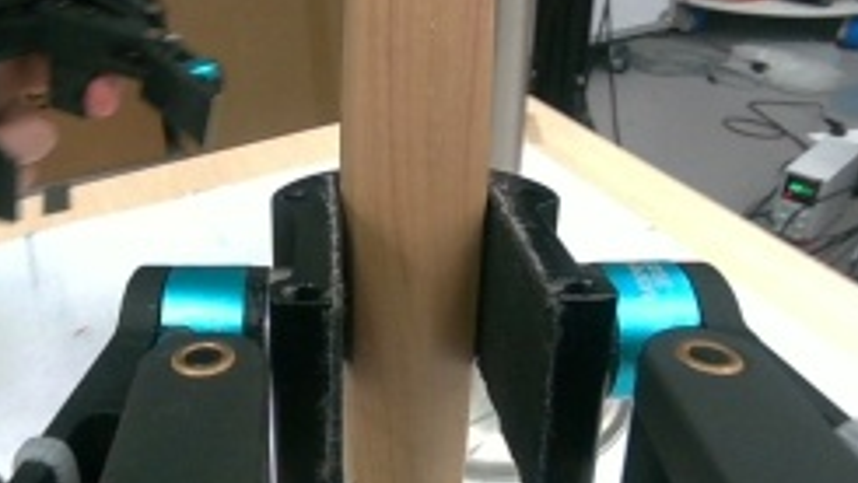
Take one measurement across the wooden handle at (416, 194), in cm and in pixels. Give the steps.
Real size: about 1.7 cm
Endpoints: (343, 192), (483, 197)
Size in the image = sqrt((483 - 343)^2 + (197 - 192)^2) = 140 px
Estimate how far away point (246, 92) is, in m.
1.942
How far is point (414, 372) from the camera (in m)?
0.096
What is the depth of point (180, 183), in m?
0.622
